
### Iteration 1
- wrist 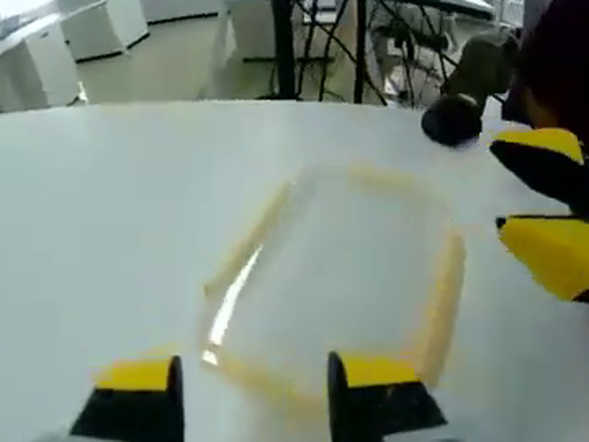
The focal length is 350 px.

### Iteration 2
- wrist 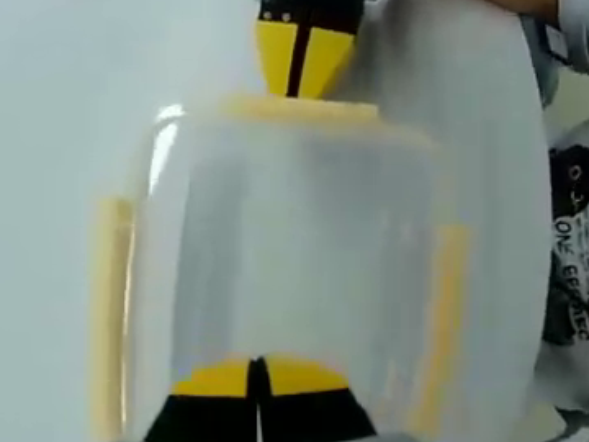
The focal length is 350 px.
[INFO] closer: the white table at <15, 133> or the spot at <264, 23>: The spot at <264, 23>
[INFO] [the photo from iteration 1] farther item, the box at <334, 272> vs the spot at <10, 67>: The spot at <10, 67>
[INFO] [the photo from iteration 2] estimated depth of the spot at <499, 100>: 22.3cm
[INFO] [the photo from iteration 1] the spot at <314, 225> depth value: 27.3cm
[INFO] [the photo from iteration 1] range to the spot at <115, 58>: 305.1cm
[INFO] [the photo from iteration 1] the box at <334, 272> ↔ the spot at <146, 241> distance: 15.2cm
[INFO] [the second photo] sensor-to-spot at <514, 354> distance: 20.7cm
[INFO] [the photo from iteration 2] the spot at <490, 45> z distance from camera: 22.9cm
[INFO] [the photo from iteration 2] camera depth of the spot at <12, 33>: 20.2cm
